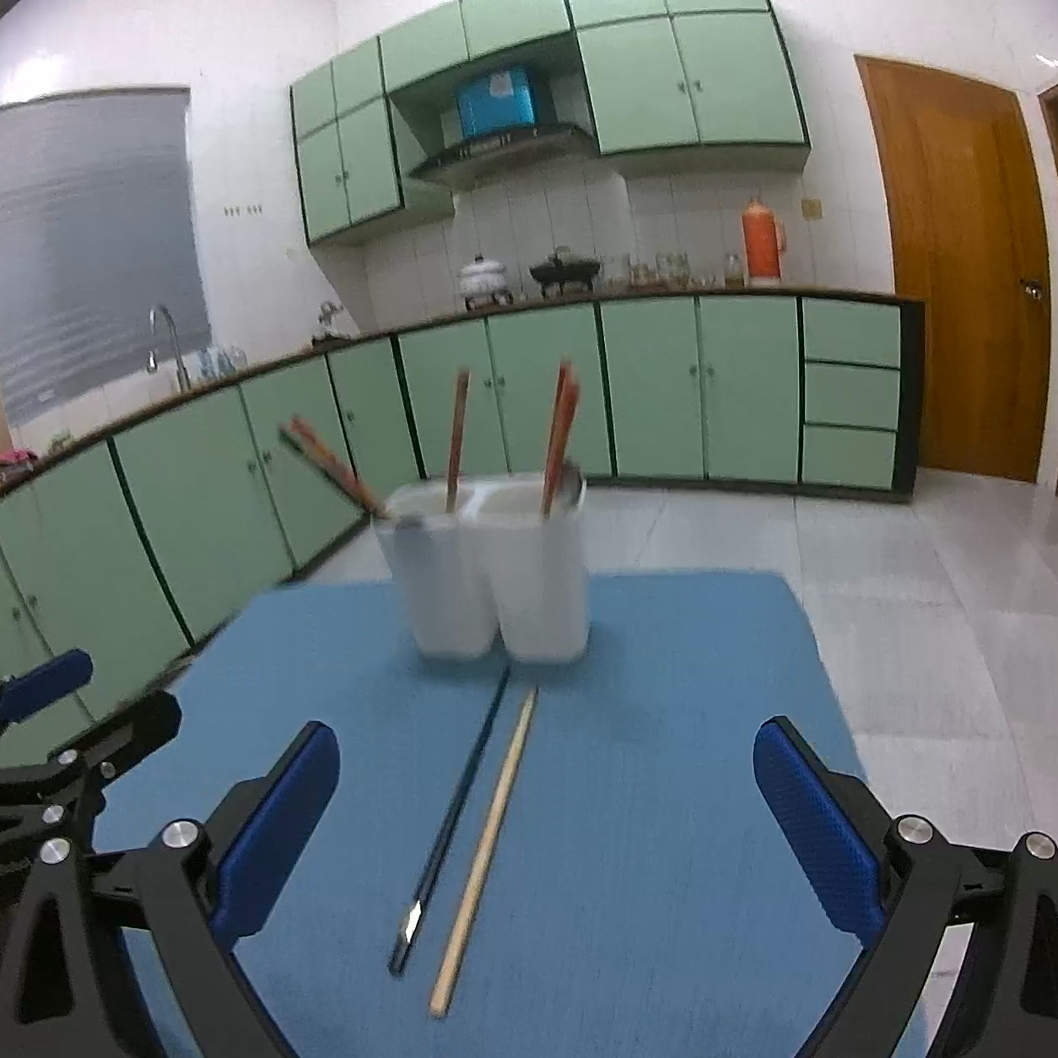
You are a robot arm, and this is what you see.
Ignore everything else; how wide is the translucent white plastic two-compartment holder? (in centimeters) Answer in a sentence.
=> Width-wise, the translucent white plastic two-compartment holder comes in at 13.8 centimeters.
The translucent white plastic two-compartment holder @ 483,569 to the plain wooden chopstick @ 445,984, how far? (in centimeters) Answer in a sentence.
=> The distance from the translucent white plastic two-compartment holder @ 483,569 to the plain wooden chopstick @ 445,984 is 26.3 centimeters.
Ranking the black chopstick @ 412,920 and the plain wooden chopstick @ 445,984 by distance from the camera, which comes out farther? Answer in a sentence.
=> Between the black chopstick @ 412,920 and the plain wooden chopstick @ 445,984, the object deeper in the scene is the black chopstick.
